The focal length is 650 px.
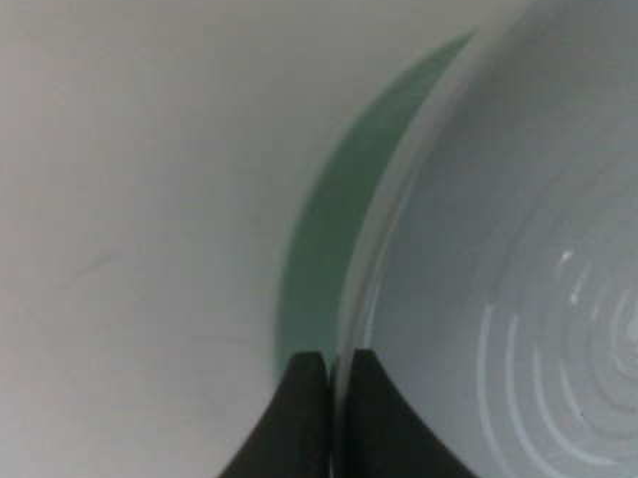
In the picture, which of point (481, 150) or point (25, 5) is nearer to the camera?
point (481, 150)

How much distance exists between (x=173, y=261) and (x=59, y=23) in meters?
0.07

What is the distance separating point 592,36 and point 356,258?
0.09m

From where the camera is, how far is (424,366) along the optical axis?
140mm

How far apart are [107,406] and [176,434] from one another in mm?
21

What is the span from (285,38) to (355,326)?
8.9 cm

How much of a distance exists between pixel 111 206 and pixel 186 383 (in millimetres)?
55

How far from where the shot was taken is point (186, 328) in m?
0.19

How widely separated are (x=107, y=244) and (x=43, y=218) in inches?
0.69

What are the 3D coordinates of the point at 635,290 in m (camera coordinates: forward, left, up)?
(0.157, -0.076, -0.012)

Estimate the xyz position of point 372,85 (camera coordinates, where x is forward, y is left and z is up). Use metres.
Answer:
(0.201, -0.016, 0.047)

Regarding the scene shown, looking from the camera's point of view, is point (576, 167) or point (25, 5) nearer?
point (576, 167)

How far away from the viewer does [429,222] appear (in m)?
0.14

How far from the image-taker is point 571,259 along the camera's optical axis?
0.14 m

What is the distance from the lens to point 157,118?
0.601 feet

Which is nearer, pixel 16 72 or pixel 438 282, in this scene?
pixel 438 282

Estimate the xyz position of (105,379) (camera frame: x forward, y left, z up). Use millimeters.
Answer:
(184, 60, -40)

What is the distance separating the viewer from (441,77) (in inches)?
8.04

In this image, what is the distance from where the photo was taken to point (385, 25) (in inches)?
7.96

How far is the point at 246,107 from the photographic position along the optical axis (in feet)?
0.62

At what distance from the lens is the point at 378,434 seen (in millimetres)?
95
